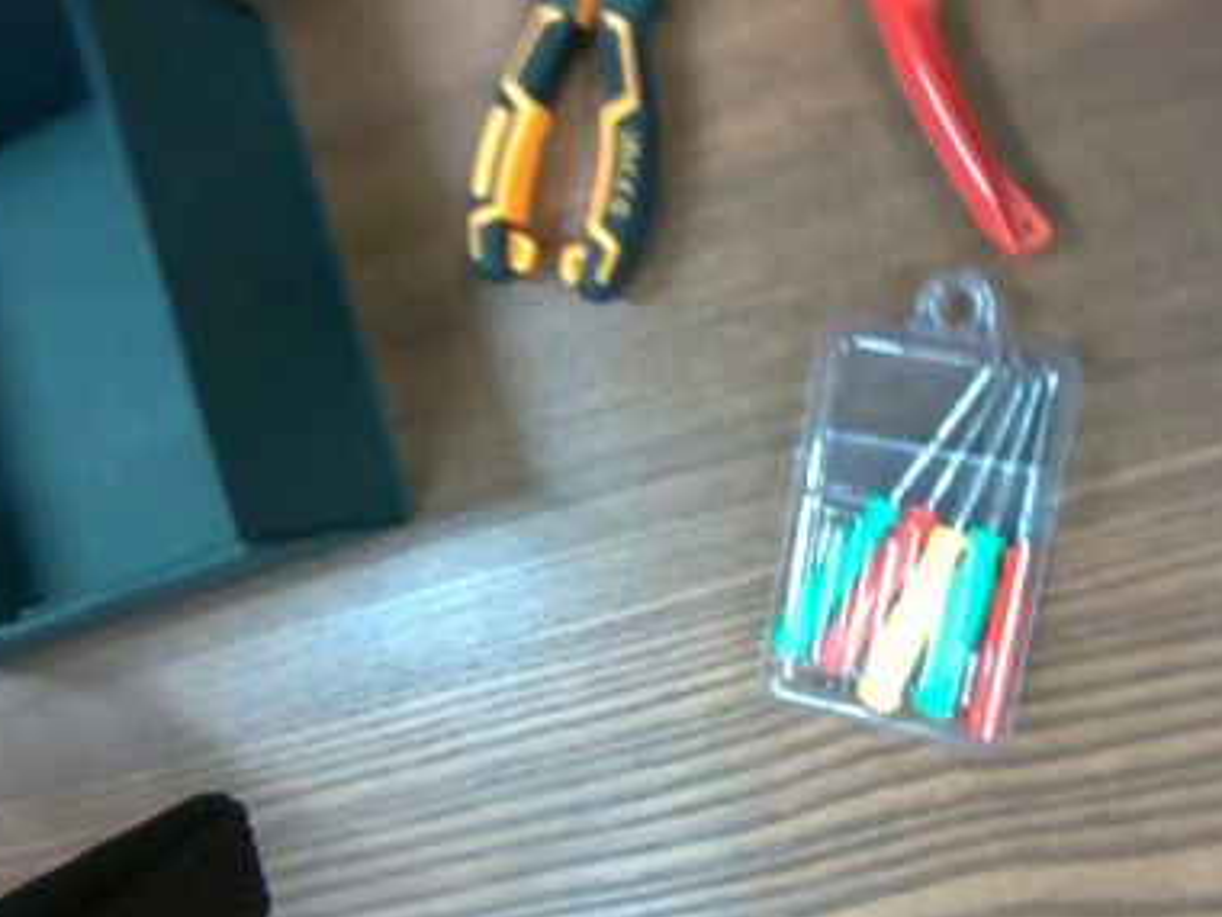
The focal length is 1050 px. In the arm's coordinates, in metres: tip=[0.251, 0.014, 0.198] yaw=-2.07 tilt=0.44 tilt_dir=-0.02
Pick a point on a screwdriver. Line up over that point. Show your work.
Screwdriver: pixel (914, 619)
Going straight down, the gripper lands at: (920, 568)
Offset right in the picture ~ -0.002 m
Offset up in the picture ~ -0.013 m
Picture right, in the arm's axes = (cos(yaw), sin(yaw)) = (cos(-2.07), sin(-2.07)) = (-0.479, -0.878)
Picture up, in the arm's axes = (-sin(yaw), cos(yaw)) = (0.878, -0.479)
Move = offset right * picture right + offset up * picture up = -0.002 * (-0.479, -0.878) + (-0.013) * (0.878, -0.479) = (-0.010, 0.008) m
New position = tip + move = (0.251, 0.014) + (-0.010, 0.008) = (0.241, 0.022) m
Length of the move = sqrt((-0.010)**2 + 0.008**2) = 0.013 m
Already lined up (within 0.02 m)? 0.013 < 0.02, so yes
